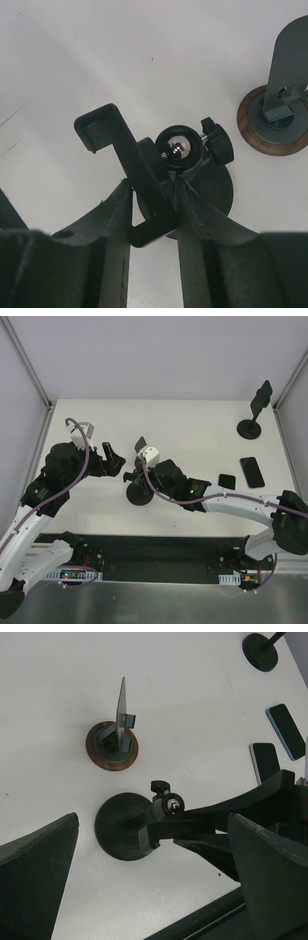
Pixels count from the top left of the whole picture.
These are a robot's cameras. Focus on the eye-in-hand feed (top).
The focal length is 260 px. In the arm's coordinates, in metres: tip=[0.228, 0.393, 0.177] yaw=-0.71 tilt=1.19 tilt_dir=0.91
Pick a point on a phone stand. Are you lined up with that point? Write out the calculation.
Phone stand: pixel (176, 150)
Going straight down, the gripper lands at: (154, 183)
Gap right in the image: about 0.014 m
Gap up in the image: about 0.017 m
Image right, in the arm's axes = (cos(yaw), sin(yaw)) = (cos(-0.71), sin(-0.71)) = (0.758, -0.652)
Image up, in the arm's axes = (-sin(yaw), cos(yaw)) = (0.652, 0.758)
Move = gap right * image right + gap up * image up = 0.014 * (0.758, -0.652) + 0.017 * (0.652, 0.758) = (0.022, 0.004) m
Goal = tip + move = (0.228, 0.393) + (0.022, 0.004) = (0.250, 0.397) m
Distance to move = sqrt(0.022^2 + 0.004^2) = 0.022 m
Lined up (within 0.02 m)? 0.022 >= 0.02, so no
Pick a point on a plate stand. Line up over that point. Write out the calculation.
Plate stand: pixel (287, 97)
Going straight down, the gripper lands at: (154, 183)
Gap right in the image: about 0.120 m
Gap up in the image: about 0.098 m
Image right, in the arm's axes = (cos(yaw), sin(yaw)) = (cos(-0.71), sin(-0.71)) = (0.758, -0.652)
Image up, in the arm's axes = (-sin(yaw), cos(yaw)) = (0.652, 0.758)
Move = gap right * image right + gap up * image up = 0.120 * (0.758, -0.652) + 0.098 * (0.652, 0.758) = (0.155, -0.004) m
Goal = tip + move = (0.228, 0.393) + (0.155, -0.004) = (0.383, 0.389) m
Distance to move = sqrt(0.155^2 + (-0.004)^2) = 0.155 m
Lined up before the move (within 0.02 m)? 0.155 >= 0.02, so no
